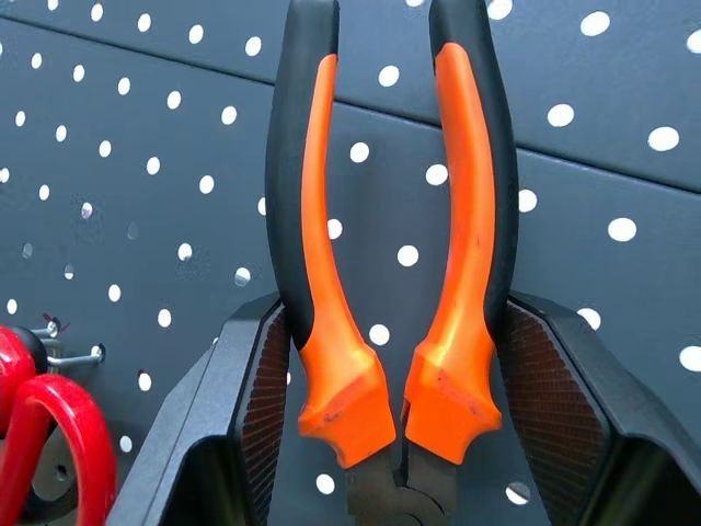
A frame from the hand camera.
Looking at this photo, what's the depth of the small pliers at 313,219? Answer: 3 inches
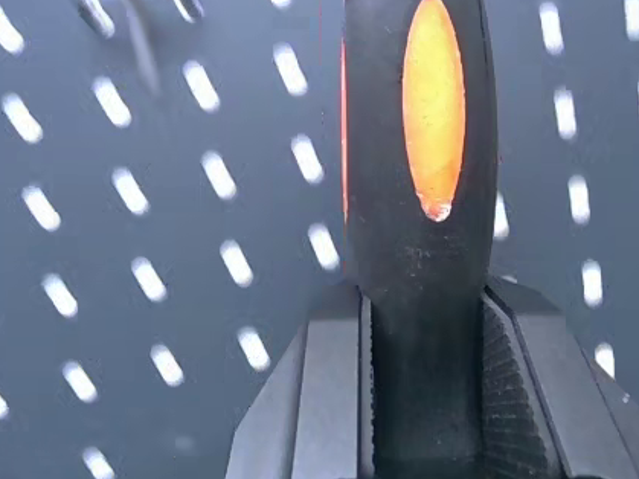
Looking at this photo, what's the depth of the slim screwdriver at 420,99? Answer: 3 inches
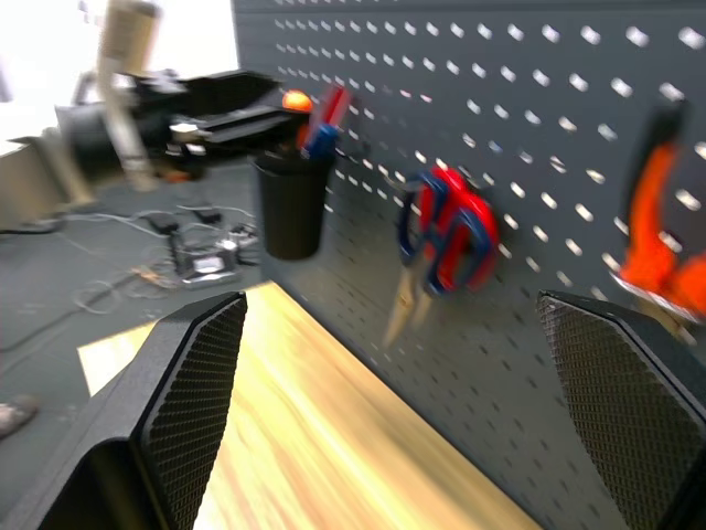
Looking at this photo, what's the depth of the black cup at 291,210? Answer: 15 inches
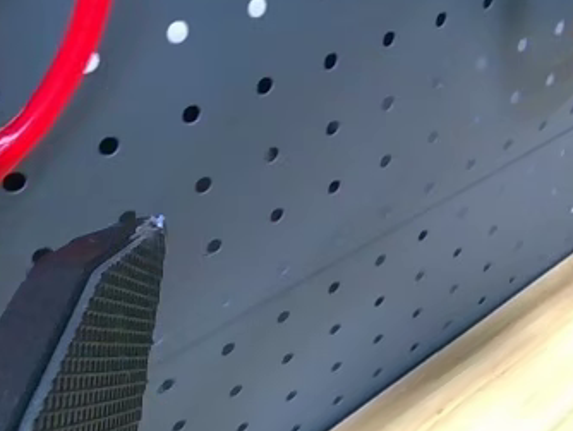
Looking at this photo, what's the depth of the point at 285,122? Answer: 8 inches
